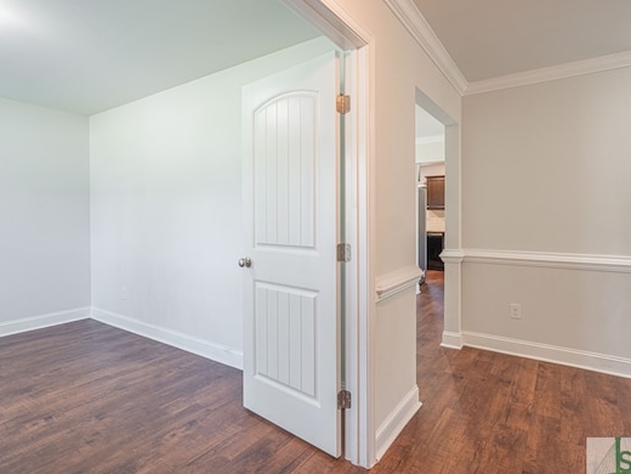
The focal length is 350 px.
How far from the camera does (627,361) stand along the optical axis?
2.55m

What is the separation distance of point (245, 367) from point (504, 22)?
2644 millimetres

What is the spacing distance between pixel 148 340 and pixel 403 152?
2.96m

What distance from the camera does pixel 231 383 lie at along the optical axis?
2551 millimetres

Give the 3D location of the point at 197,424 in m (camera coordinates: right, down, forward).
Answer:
(-0.68, 1.09, 2.06)

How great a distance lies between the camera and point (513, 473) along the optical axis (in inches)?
63.5

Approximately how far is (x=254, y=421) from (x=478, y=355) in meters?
1.97

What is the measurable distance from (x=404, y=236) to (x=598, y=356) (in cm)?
197

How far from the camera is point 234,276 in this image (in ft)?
9.22

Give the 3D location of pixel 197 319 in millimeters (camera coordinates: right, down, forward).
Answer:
(-1036, 718, 3105)

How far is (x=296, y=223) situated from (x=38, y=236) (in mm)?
3472

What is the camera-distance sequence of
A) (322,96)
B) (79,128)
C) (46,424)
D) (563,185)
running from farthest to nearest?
(79,128)
(563,185)
(46,424)
(322,96)

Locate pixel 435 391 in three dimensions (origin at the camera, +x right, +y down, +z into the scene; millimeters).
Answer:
(822, 1057, 2389)

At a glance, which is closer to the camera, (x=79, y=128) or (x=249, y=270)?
(x=249, y=270)

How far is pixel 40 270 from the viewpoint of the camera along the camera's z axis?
382 centimetres

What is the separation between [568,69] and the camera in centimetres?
263

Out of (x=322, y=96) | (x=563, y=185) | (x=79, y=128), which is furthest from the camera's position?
(x=79, y=128)

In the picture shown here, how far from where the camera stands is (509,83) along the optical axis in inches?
113

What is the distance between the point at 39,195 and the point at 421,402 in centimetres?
422

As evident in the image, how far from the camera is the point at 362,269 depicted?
5.38 feet

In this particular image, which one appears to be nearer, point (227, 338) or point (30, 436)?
point (30, 436)

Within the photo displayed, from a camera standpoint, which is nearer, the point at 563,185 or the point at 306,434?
the point at 306,434

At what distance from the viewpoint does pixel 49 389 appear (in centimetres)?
251
